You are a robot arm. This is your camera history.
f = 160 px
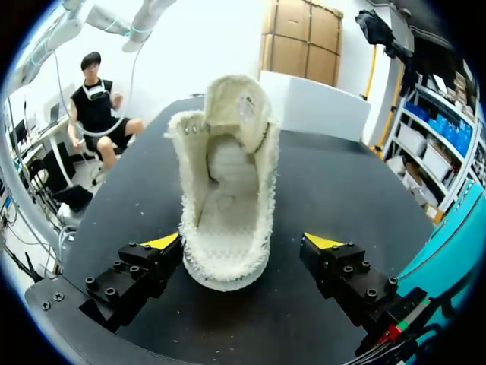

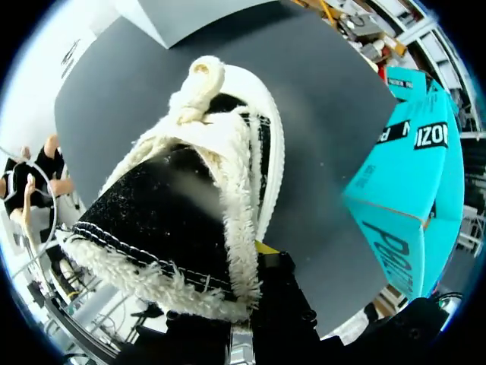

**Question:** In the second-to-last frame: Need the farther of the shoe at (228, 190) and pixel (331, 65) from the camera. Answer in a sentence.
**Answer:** Measured from the camera, the farther of the shoe at (228, 190) and pixel (331, 65) is pixel (331, 65).

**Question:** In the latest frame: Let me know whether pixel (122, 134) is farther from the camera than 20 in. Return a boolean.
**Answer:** false

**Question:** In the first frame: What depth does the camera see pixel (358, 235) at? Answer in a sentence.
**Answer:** From where the picture was taken, pixel (358, 235) is about 6.3 in away.

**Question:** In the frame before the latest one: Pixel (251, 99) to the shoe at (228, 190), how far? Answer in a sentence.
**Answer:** From pixel (251, 99) to the shoe at (228, 190) it is 4.0 in.

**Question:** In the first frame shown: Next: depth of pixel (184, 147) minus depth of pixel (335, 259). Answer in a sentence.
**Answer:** The offset in depth of pixel (184, 147) relative to pixel (335, 259) is 2.6 in.

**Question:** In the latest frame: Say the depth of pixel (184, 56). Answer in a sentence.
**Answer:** The depth of pixel (184, 56) is 7.9 in.

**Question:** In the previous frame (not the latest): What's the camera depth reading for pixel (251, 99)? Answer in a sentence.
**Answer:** Along the camera's viewing axis, pixel (251, 99) is 5.4 in out.

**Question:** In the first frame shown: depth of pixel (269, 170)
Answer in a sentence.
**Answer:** The z-distance from the camera to pixel (269, 170) is 4.8 in.

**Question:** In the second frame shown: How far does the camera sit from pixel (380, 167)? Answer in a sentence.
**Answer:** Looking through the camera, pixel (380, 167) is about 6.7 in away.

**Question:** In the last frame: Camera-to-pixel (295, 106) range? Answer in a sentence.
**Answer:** The range from the camera to pixel (295, 106) is 8.3 in.

